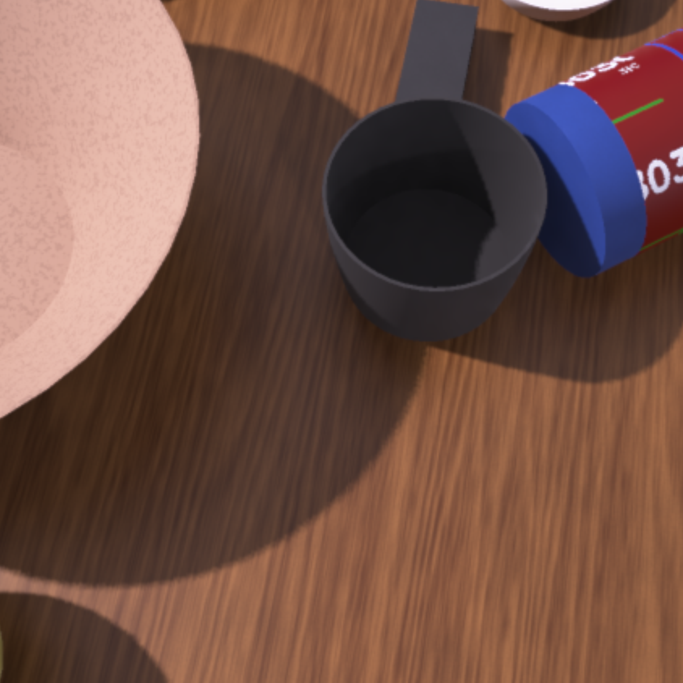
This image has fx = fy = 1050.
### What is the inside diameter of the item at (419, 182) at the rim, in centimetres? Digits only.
6.7

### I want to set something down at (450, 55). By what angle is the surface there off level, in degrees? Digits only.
0

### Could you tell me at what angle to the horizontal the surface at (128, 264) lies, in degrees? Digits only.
51

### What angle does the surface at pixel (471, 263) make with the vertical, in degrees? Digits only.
90

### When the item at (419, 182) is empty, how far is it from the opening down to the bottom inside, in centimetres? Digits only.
4.7

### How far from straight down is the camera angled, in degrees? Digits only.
23

